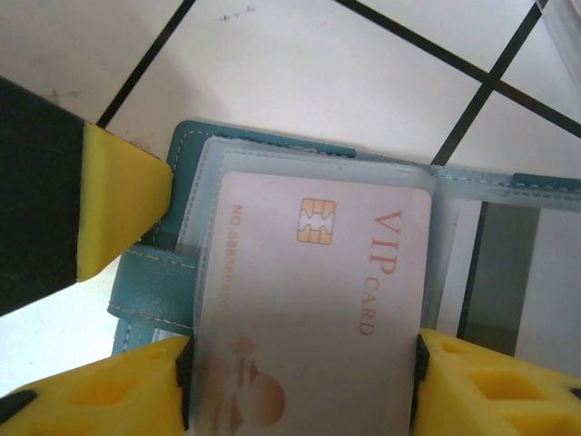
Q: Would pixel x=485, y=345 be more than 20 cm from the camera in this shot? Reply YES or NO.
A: NO
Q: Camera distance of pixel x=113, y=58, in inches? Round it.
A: 5 in
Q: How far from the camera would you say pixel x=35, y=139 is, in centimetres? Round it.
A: 6 cm
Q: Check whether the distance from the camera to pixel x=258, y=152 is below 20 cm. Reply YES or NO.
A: YES
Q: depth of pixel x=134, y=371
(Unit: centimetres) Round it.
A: 7 cm
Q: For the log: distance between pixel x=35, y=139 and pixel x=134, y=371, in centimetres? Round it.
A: 5 cm
